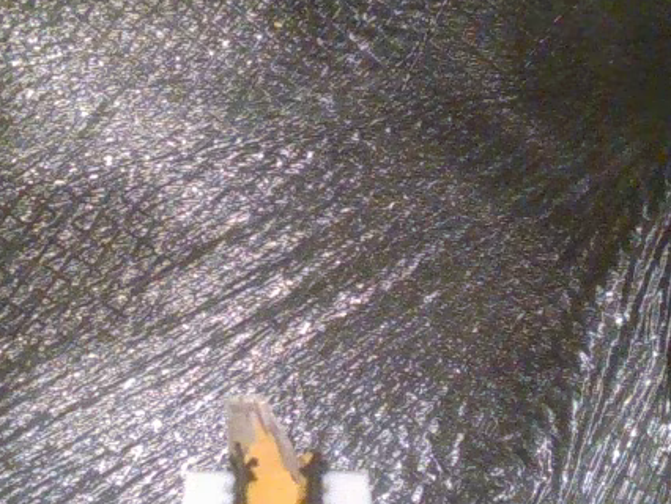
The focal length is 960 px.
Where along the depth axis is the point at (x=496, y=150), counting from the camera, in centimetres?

38.9

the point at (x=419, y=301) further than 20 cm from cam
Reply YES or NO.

YES

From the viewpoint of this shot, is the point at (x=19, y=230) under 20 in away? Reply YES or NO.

YES

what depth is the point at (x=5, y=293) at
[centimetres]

34.0

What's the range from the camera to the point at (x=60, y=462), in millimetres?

350

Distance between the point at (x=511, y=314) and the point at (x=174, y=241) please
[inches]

5.5

